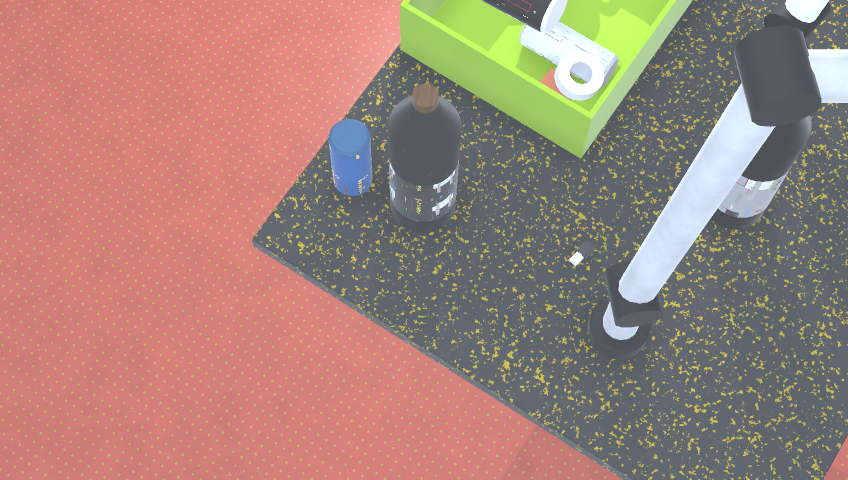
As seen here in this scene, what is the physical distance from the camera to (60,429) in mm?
2539

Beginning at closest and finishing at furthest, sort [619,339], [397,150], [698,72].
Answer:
[397,150]
[619,339]
[698,72]

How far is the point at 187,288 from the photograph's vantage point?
2.642 metres

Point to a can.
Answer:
(350, 157)

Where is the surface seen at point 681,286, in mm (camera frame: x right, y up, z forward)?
(340, -61, 1850)

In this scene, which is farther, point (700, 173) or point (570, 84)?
point (570, 84)

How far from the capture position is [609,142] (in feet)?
6.322

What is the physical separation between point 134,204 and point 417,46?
96.6 centimetres

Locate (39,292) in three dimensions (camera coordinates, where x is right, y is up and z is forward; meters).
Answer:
(-0.724, -0.099, 2.636)

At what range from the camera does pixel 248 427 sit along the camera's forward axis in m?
2.544

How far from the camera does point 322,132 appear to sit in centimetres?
276.7

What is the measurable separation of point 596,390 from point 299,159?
111.3cm

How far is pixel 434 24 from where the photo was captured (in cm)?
185.5

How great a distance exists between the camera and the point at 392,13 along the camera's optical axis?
2.869 metres

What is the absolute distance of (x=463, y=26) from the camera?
1.989m

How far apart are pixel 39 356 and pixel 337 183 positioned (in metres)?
0.979

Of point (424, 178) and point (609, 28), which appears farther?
point (609, 28)

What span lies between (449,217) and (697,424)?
1.378ft
